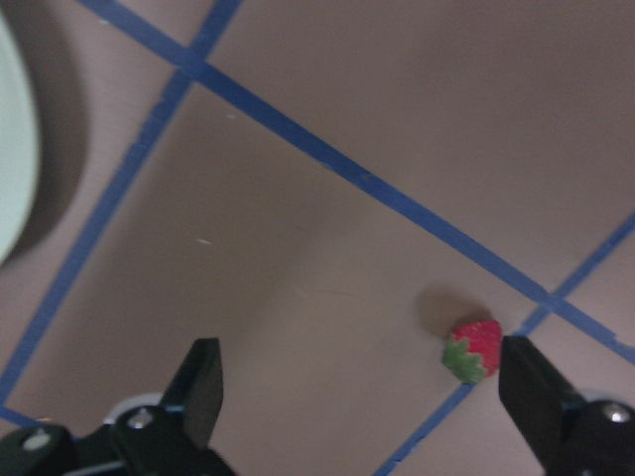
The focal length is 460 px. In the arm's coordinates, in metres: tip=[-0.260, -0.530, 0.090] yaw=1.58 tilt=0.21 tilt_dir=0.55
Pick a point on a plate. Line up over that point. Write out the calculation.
Plate: pixel (18, 124)
Spot straight below the gripper: (330, 241)
Gap right in the image ≈ -0.136 m
Gap up in the image ≈ 0.068 m
Image right, in the arm's axes = (cos(yaw), sin(yaw)) = (cos(1.58), sin(1.58)) = (-0.009, 1.000)
Image up, in the arm's axes = (-sin(yaw), cos(yaw)) = (-1.000, -0.009)
Move = gap right * image right + gap up * image up = -0.136 * (-0.009, 1.000) + 0.068 * (-1.000, -0.009) = (-0.067, -0.137) m
New position = tip + move = (-0.260, -0.530) + (-0.067, -0.137) = (-0.327, -0.667) m
Distance to move = sqrt((-0.067)^2 + (-0.137)^2) = 0.153 m
Already lined up (within 0.02 m)? 0.153 >= 0.02, so no
